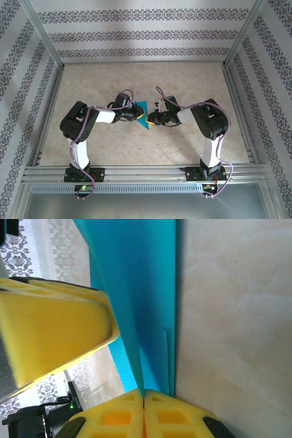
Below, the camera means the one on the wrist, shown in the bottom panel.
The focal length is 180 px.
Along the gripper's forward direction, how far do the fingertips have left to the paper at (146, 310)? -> That'd be 10 mm.
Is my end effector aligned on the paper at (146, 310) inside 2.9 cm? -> No.
